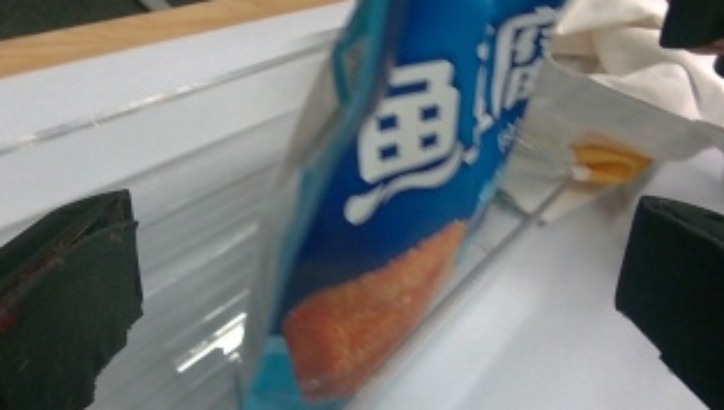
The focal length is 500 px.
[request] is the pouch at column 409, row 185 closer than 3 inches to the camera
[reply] No.
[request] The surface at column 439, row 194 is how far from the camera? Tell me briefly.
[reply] The camera is 5.8 inches from the surface at column 439, row 194.
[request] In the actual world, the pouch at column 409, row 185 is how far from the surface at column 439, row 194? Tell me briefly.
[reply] About 0.6 inches, straight-line.
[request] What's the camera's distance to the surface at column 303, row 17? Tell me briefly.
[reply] 19.2 inches, roughly.
